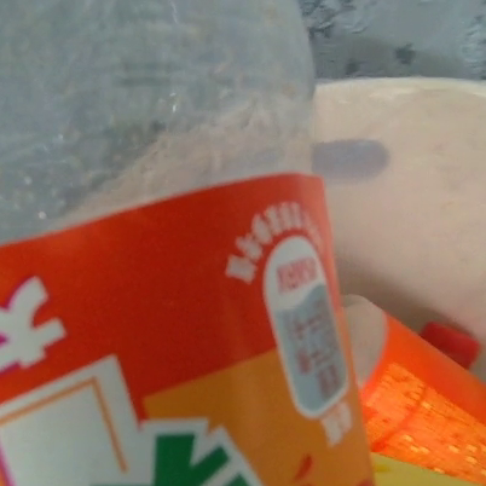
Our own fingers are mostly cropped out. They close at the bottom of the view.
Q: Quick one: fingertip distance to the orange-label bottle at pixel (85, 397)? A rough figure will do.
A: 0.06m
